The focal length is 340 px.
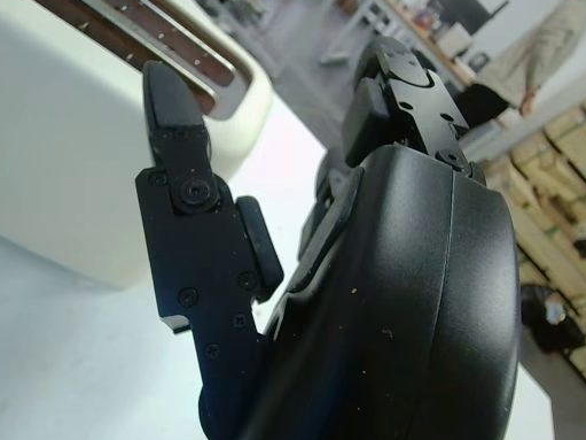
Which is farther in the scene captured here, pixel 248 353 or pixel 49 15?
pixel 49 15

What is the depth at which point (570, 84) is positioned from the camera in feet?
8.610

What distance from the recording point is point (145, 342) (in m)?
0.241

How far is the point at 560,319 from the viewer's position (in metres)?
2.188

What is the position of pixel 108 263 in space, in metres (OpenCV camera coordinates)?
(-0.120, 0.028, 0.216)

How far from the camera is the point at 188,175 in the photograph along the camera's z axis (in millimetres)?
81

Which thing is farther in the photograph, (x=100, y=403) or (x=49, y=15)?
(x=100, y=403)

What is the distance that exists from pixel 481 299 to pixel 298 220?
36.2 cm

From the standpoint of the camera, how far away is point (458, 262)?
6.8cm

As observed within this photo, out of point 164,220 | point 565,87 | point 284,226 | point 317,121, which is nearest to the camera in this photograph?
point 164,220

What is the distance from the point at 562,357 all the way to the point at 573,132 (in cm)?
146.1

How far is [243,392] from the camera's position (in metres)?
0.066

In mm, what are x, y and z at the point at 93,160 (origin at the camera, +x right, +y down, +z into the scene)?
(-99, -30, 165)

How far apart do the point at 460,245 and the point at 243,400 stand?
0.052m

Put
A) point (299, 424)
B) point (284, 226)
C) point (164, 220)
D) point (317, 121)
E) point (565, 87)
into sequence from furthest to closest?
point (565, 87) > point (317, 121) > point (284, 226) > point (164, 220) > point (299, 424)

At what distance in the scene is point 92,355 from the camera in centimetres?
21.5

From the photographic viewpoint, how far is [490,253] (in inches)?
2.81

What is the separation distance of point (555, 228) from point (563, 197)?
0.745ft

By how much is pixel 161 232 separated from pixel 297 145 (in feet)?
1.546

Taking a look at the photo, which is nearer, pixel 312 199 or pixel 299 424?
pixel 299 424

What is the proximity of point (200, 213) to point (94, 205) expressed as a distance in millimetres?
138

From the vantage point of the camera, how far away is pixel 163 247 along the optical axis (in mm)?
74

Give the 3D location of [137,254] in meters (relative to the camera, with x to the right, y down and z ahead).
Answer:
(-0.098, 0.022, 0.210)
